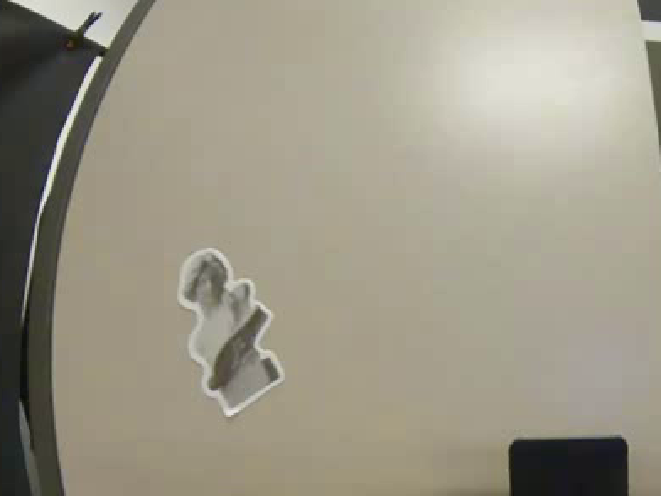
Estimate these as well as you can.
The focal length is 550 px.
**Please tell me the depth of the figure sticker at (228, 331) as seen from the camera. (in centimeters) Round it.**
around 20 cm

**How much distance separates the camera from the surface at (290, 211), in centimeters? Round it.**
around 21 cm

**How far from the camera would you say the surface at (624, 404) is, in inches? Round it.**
around 6 in

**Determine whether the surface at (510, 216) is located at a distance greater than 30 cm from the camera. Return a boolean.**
false

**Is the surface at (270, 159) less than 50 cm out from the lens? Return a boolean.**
true

